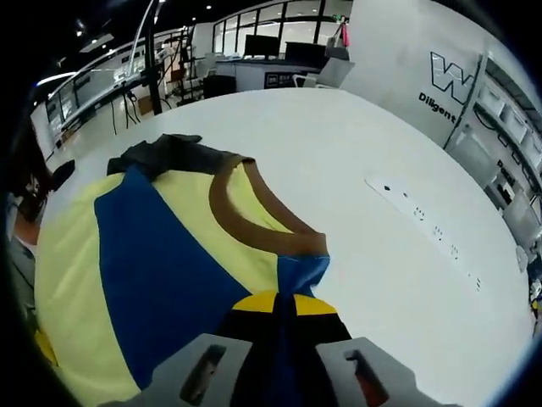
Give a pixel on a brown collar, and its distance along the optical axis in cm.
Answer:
[246, 216], 15.5 cm

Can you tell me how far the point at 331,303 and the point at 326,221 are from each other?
0.078 m

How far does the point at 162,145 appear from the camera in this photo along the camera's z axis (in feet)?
0.606

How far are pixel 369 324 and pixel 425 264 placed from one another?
0.104m

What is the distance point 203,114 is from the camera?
12.43 inches

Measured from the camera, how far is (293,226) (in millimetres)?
156

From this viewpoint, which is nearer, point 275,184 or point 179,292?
point 179,292

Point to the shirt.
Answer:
[63, 280]

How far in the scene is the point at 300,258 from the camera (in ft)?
0.435

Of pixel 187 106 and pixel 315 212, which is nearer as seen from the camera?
pixel 315 212

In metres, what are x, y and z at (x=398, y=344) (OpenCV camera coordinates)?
(0.099, 0.112, 0.095)

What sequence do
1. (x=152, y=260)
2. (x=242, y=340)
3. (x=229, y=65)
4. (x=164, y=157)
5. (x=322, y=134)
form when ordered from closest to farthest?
(x=242, y=340)
(x=152, y=260)
(x=164, y=157)
(x=322, y=134)
(x=229, y=65)

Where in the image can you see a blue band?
(161, 271)

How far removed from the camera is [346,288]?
0.129 m

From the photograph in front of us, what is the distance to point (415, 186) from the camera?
0.235 metres

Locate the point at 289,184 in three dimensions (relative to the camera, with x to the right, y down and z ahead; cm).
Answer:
(0.8, -3.1, 19.6)

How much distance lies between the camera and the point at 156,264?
4.45 inches

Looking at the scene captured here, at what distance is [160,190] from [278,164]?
14.5 cm

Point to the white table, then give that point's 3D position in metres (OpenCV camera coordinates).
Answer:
(356, 170), at (0.105, -0.060, 0.233)

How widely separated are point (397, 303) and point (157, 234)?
0.727ft

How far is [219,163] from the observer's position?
0.194 meters
